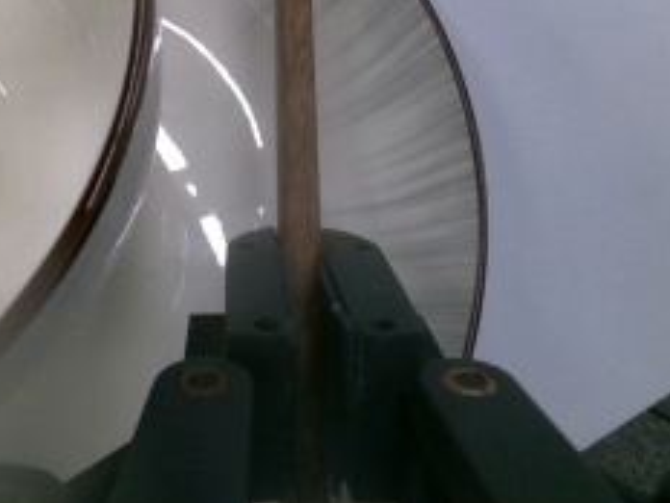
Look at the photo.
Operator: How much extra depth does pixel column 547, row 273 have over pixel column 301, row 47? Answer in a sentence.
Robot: The difference in camera distance, pixel column 547, row 273 minus pixel column 301, row 47, is 3.6 centimeters.
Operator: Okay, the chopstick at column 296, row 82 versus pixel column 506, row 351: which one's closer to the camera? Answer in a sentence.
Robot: In this photo, of the chopstick at column 296, row 82 and pixel column 506, row 351, the one closer to the camera is the chopstick at column 296, row 82.
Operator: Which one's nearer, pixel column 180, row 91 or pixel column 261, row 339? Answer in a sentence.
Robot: Weighing pixel column 180, row 91 against pixel column 261, row 339 for camera distance, the nearer is pixel column 261, row 339.
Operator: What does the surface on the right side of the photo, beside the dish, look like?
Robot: It is a plain, smooth, pale white or light lavender surface.
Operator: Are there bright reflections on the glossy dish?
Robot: Yes, there are bright white reflections on its shiny surface.
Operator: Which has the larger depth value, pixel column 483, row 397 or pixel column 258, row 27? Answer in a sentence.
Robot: Comparing pixel column 483, row 397 with pixel column 258, row 27, the object at greater depth is pixel column 258, row 27.
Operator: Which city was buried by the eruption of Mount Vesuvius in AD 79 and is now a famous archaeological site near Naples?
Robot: The city was Pompeii.
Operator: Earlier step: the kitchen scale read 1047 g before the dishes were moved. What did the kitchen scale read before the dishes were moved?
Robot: 1047 g
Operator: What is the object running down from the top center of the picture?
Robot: It is a thin brown wooden stick or handle, held between the gripper's jaws.
